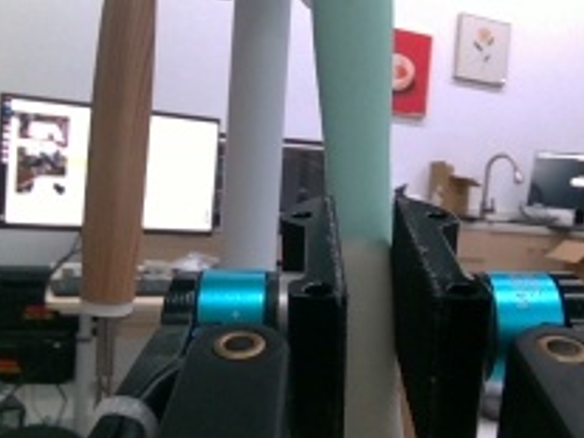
closer to camera (the wooden handle at x=117, y=100 vs the spot at pixel x=551, y=4): the wooden handle at x=117, y=100
the spot at pixel x=35, y=24/the spot at pixel x=545, y=139 farther from lens: the spot at pixel x=545, y=139
farther from viewpoint the spot at pixel x=238, y=94 vs the spot at pixel x=184, y=173: the spot at pixel x=184, y=173
viewer distance to the spot at pixel x=430, y=196: 3.50 meters
depth of the spot at pixel x=249, y=233: 0.20 meters
